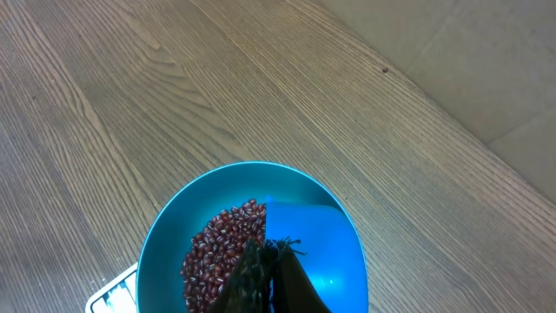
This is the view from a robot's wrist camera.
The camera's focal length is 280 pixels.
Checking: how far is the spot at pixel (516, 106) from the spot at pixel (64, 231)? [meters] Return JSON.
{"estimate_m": 0.521}

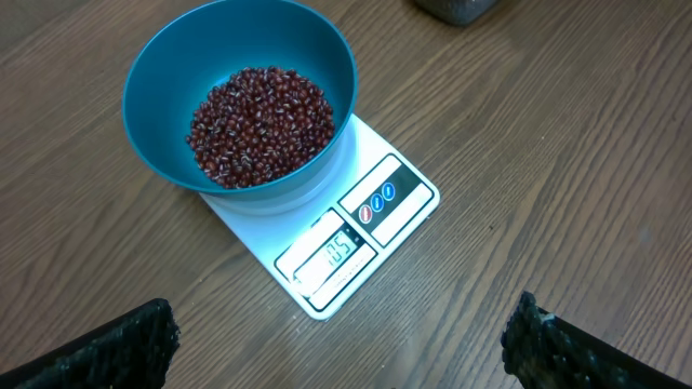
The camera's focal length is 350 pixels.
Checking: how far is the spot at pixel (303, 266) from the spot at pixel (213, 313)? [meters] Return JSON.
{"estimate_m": 0.086}

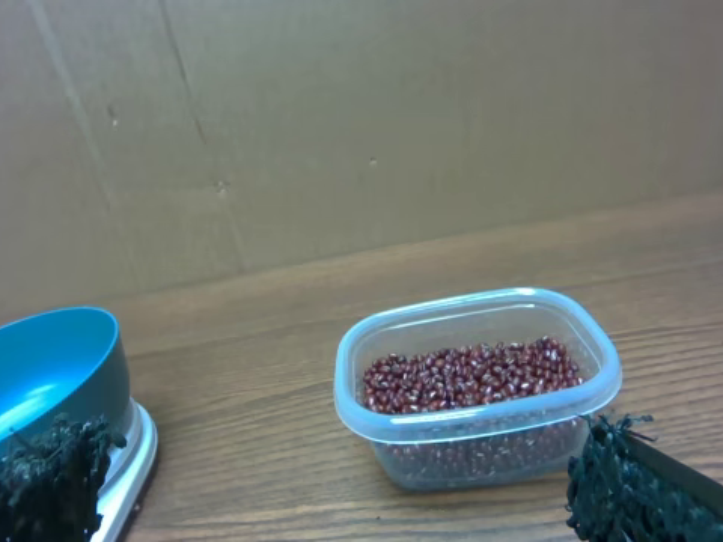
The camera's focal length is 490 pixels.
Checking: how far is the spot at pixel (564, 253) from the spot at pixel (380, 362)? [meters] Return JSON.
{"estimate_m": 0.282}

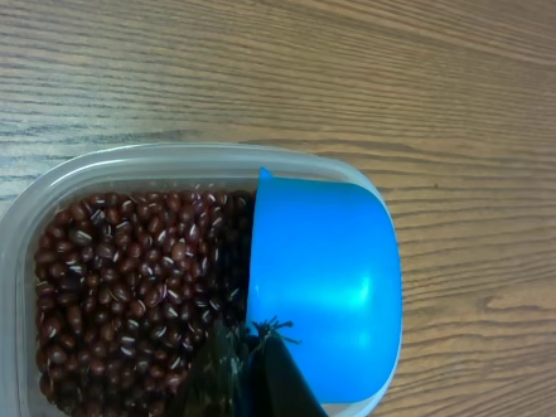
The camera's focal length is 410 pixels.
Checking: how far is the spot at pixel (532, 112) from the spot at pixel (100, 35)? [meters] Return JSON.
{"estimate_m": 0.359}

